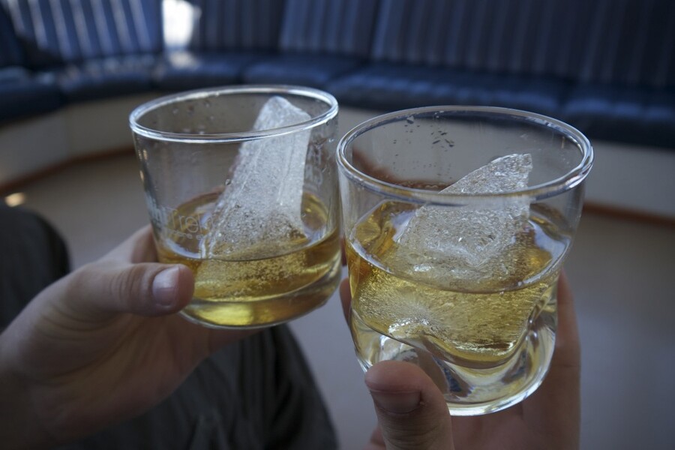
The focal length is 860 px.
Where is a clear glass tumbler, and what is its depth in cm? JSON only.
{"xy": [461, 244], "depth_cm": 27.5}
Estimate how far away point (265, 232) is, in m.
0.327
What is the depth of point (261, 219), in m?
0.328
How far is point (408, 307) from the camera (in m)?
0.282
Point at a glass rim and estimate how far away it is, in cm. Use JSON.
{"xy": [467, 197], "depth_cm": 25.4}
